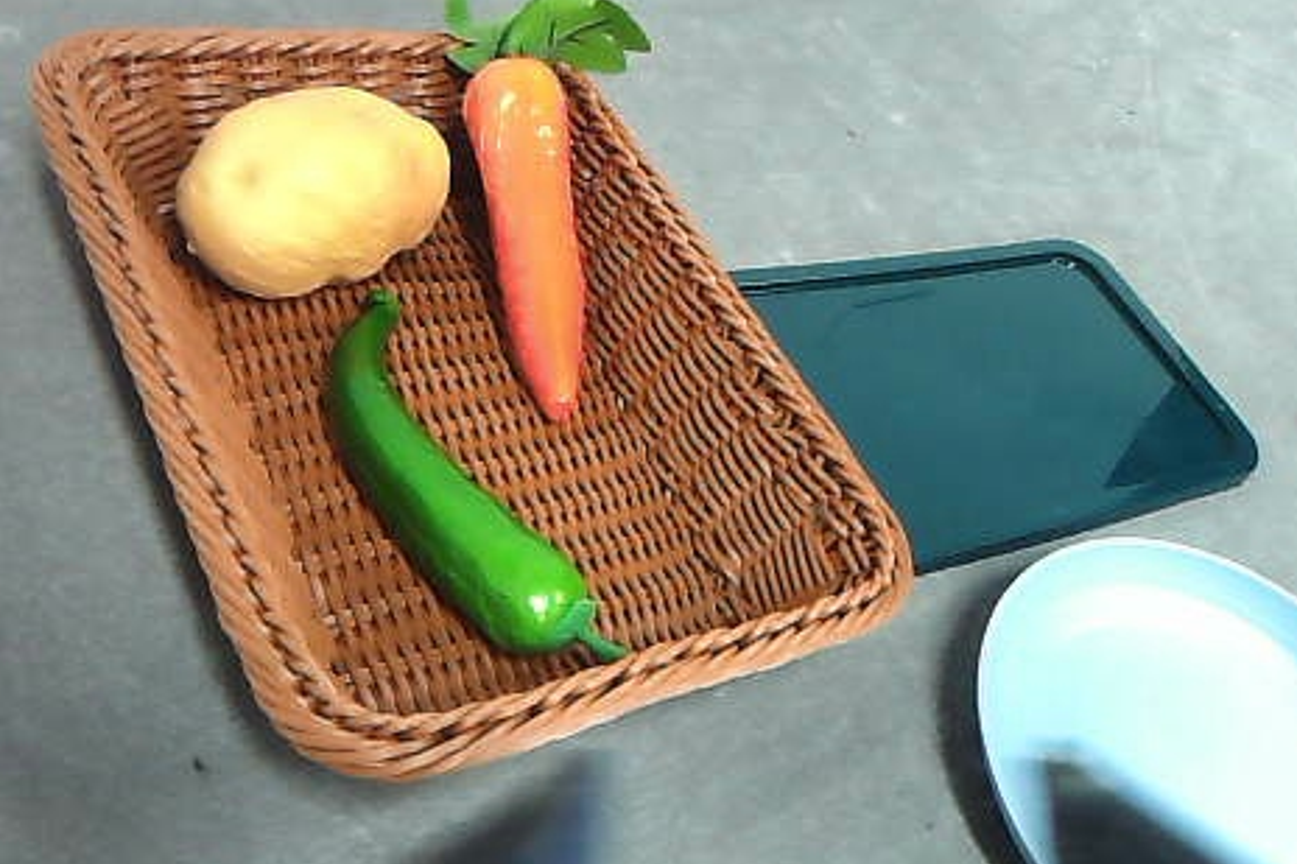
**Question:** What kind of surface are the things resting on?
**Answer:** A plain gray surface

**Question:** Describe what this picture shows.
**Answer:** A brown wicker basket holds a potato, a carrot and a green pepper, with a dark teal tray and a white dish beside it on a gray surface.

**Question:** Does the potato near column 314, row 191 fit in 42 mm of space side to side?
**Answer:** Nope

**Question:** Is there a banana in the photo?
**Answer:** No, there is no banana.

